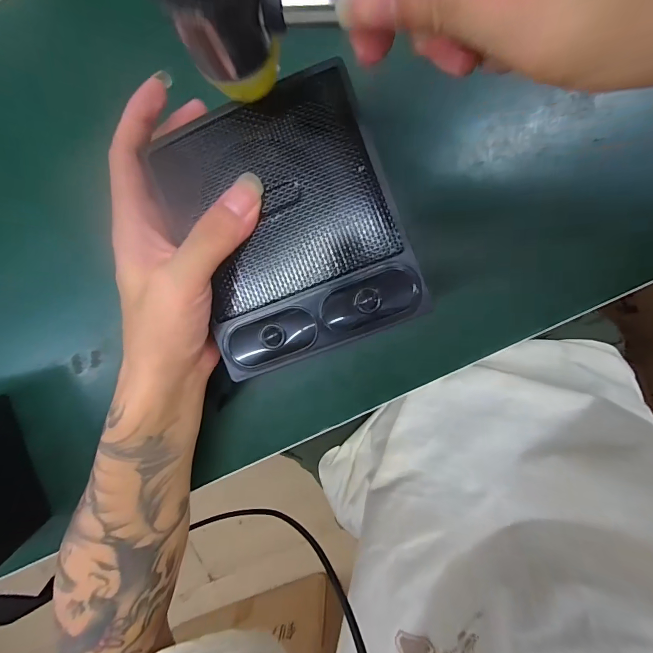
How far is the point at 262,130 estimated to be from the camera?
0.623 ft

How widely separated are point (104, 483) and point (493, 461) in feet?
1.122

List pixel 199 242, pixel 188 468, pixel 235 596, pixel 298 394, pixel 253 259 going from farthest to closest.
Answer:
1. pixel 235 596
2. pixel 298 394
3. pixel 188 468
4. pixel 253 259
5. pixel 199 242

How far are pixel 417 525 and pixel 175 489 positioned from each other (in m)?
0.230

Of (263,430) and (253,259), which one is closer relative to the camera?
(253,259)

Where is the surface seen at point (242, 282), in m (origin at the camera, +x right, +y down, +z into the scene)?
(-0.047, -0.025, 0.204)

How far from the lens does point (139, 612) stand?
10.64 inches

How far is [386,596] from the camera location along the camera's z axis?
12.14 inches

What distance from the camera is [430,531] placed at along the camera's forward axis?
36.3 cm

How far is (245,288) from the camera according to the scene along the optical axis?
0.206m

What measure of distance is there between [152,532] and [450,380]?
330 millimetres

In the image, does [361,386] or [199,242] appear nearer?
[199,242]

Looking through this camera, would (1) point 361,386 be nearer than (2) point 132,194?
No

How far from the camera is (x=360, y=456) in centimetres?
48.5

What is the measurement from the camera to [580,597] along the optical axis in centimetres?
25.0

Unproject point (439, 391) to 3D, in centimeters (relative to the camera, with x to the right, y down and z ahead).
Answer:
(12.9, 7.4, 44.6)

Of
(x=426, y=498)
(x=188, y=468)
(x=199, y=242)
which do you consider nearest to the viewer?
(x=199, y=242)

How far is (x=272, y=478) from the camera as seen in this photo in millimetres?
1059

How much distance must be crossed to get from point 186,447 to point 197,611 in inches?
48.93

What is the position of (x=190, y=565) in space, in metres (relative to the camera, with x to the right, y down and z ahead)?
(-0.421, 0.726, 1.172)

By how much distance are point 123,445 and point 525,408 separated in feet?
1.206

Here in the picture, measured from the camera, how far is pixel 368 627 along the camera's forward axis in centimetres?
28.9

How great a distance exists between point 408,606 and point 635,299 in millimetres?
618
